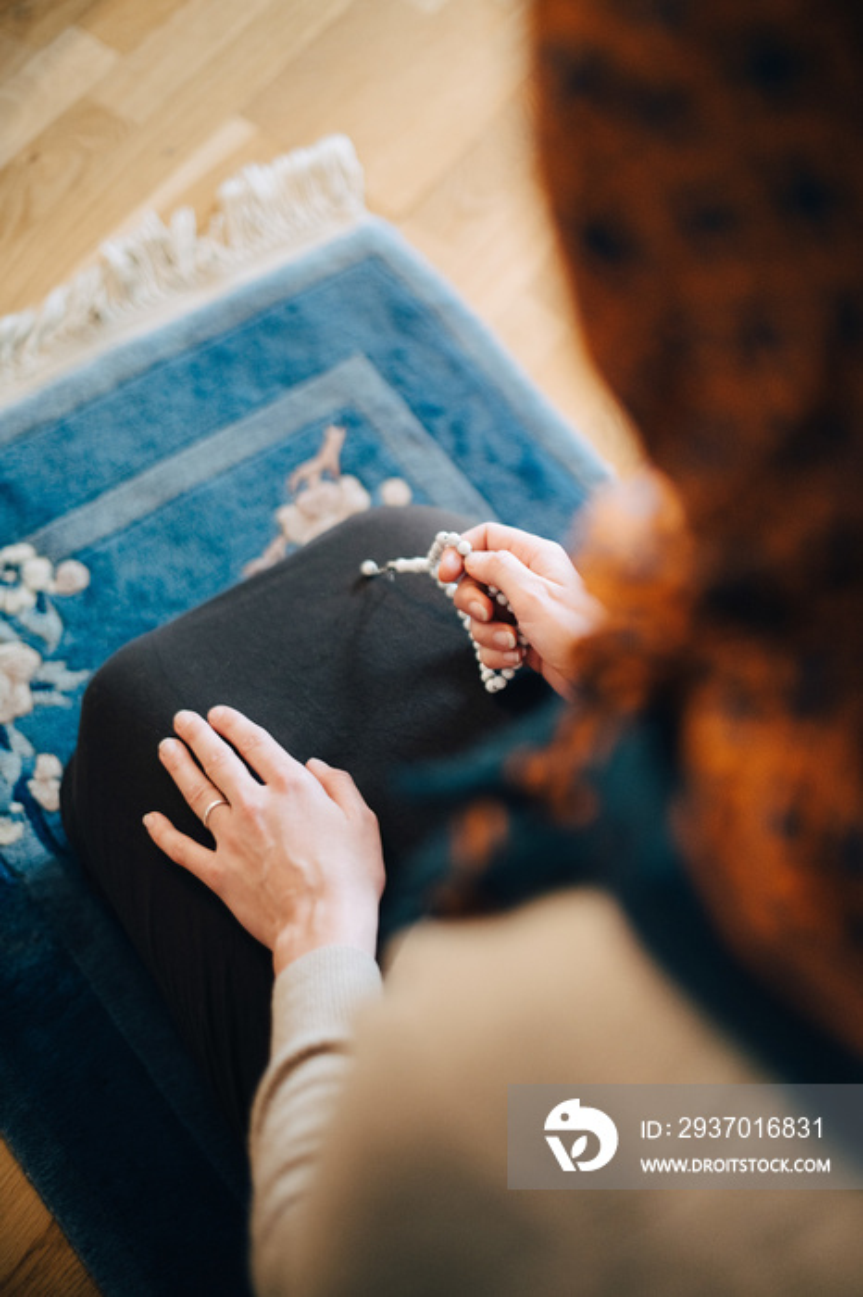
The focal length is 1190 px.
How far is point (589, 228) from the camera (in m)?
0.47
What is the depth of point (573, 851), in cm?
56.0
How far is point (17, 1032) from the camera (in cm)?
93.6
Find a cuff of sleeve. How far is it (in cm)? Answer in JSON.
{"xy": [321, 995], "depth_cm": 66.1}
